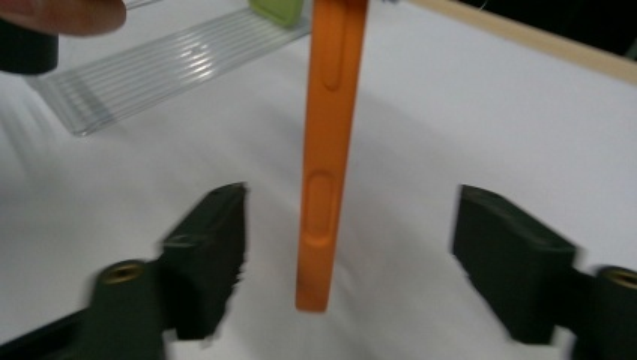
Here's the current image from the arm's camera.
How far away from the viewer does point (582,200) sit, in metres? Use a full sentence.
Along the camera's viewing axis, point (582,200) is 0.199 metres out.
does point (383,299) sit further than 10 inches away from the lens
No
